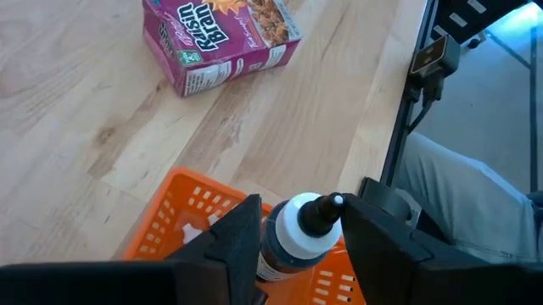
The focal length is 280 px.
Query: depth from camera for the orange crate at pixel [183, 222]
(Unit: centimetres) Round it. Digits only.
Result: 20
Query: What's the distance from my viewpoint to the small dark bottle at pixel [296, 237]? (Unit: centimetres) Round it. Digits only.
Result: 11
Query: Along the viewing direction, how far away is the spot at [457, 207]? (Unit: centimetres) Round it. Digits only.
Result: 67
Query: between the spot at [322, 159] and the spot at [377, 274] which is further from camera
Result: spot at [322, 159]
